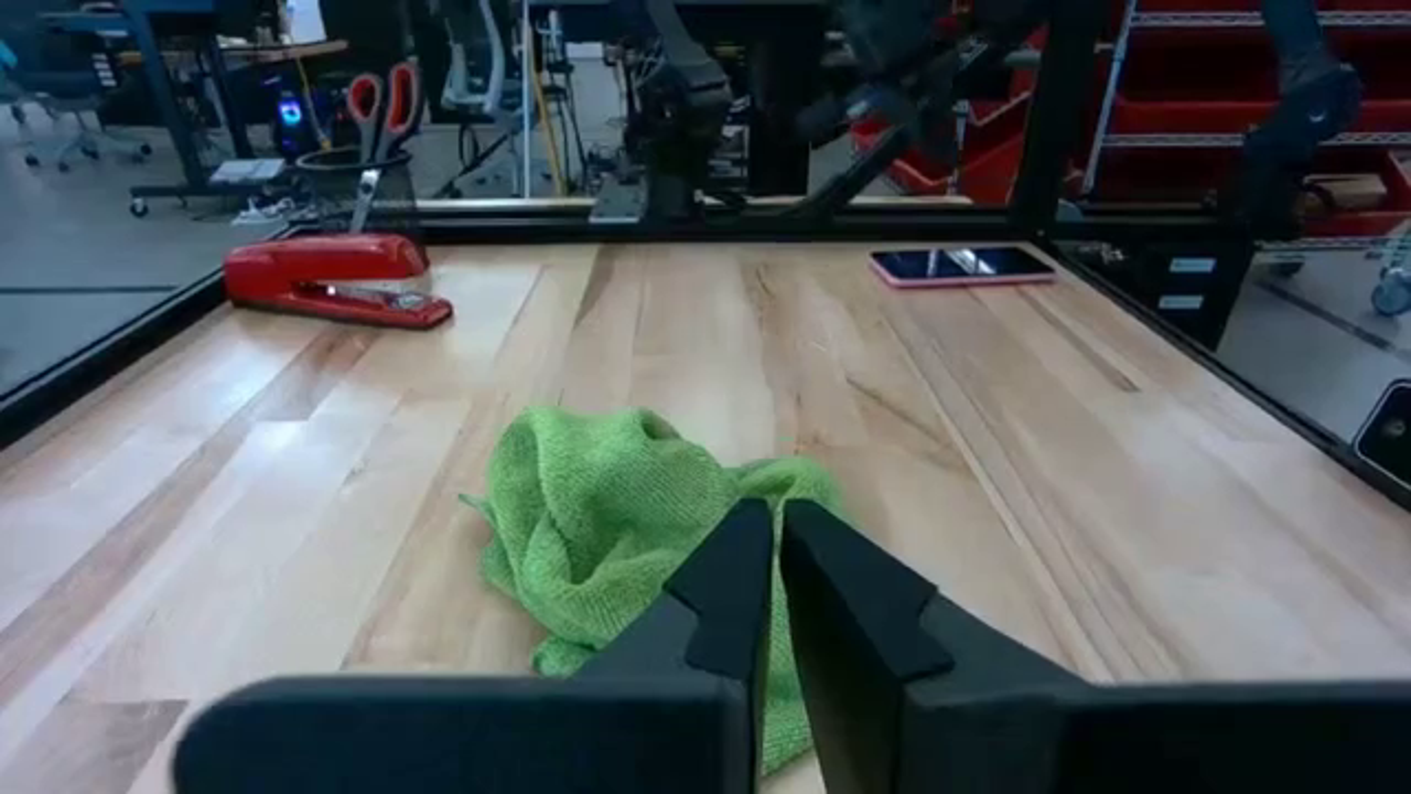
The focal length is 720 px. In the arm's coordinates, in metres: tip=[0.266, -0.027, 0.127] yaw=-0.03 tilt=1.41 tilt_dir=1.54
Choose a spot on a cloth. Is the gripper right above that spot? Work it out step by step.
Cloth: pixel (607, 519)
Where the gripper would land: below the picture
Gap right in the picture ≈ -0.049 m
Gap up in the picture ≈ 0.132 m
Picture right, in the arm's axes = (cos(yaw), sin(yaw)) = (cos(-0.03), sin(-0.03)) = (1.000, -0.030)
Picture up, in the arm's axes = (-sin(yaw), cos(yaw)) = (0.030, 1.000)
Move = gap right × picture right + gap up × picture up = -0.049 × (1.000, -0.030) + 0.132 × (0.030, 1.000) = (-0.045, 0.133) m
Target = tip + move = (0.266, -0.027) + (-0.045, 0.133) = (0.221, 0.106) m
Distance to move = √((-0.045)² + 0.133²) = 0.140 m
Lined up (within 0.02 m)? 0.140 ≥ 0.02, so no
